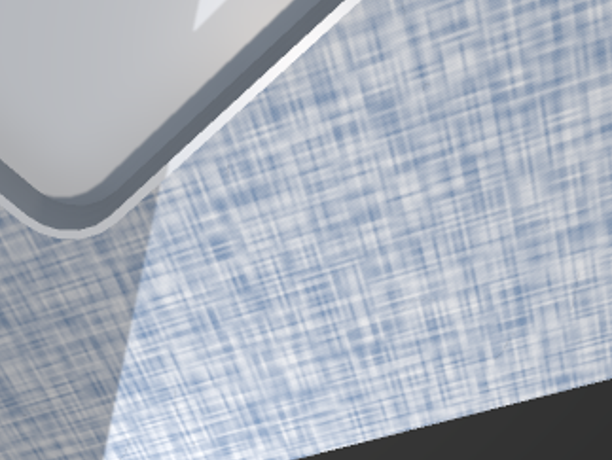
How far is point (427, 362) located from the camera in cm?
51.5

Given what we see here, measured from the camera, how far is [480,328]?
1.660 feet

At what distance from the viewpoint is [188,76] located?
393 millimetres

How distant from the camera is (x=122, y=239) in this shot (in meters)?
0.44

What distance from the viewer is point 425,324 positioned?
1.637ft
